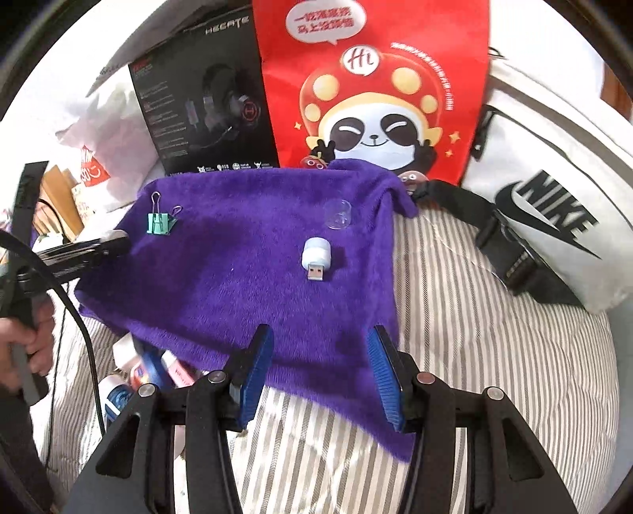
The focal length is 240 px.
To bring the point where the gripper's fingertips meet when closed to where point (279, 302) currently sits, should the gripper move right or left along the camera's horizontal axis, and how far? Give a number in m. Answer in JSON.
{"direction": "left", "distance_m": 0.035}

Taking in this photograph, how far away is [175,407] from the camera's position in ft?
0.198

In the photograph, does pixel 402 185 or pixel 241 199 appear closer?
pixel 402 185

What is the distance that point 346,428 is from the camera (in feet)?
0.442

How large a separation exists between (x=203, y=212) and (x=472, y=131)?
1.073ft

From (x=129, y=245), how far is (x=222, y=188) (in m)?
0.134

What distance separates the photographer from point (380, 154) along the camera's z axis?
0.788ft

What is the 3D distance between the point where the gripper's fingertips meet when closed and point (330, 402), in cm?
4.4

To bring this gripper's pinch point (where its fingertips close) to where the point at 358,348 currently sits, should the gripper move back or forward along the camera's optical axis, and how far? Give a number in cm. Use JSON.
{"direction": "forward", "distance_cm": 3.5}

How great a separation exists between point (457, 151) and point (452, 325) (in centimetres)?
18.9

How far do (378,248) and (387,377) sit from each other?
0.118 m

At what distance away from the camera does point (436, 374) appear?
0.151 metres

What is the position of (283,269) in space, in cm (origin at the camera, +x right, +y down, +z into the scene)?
(-3.3, 0.1, 21.1)

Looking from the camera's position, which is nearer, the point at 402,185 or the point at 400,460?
the point at 400,460

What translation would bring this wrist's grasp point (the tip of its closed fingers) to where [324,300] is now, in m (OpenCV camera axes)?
(0.001, -0.011, 0.060)

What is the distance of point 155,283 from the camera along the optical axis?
0.697 ft

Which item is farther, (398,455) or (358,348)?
(358,348)

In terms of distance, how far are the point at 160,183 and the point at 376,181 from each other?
0.298 m

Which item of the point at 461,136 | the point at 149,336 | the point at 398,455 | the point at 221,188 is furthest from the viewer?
the point at 221,188

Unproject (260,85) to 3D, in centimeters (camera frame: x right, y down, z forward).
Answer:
(-6.8, -20.5, 21.0)

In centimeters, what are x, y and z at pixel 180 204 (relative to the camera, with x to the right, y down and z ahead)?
(-19.3, -8.8, 28.5)

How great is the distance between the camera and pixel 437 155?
228 mm

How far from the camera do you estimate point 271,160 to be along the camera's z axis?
29.3 centimetres

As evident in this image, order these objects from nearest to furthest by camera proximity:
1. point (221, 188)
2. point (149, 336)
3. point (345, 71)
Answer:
point (149, 336) < point (345, 71) < point (221, 188)

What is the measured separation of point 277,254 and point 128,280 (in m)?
0.184

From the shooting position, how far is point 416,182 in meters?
0.259

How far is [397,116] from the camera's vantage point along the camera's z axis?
0.662ft
